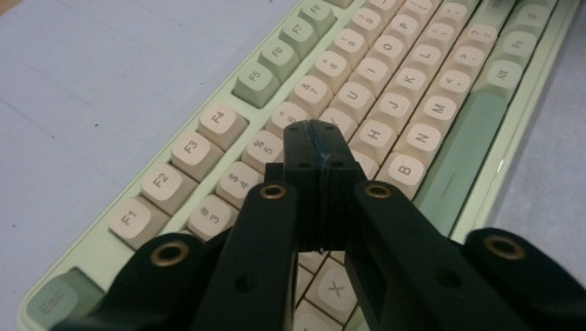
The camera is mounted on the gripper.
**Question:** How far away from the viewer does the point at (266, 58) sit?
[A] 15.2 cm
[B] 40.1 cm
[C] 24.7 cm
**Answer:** A

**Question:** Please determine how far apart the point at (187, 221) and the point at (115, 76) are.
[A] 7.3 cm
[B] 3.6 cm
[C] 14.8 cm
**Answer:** C

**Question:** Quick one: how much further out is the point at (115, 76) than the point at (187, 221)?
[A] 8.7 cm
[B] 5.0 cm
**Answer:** A

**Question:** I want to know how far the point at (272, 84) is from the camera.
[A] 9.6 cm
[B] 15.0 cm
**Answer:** B

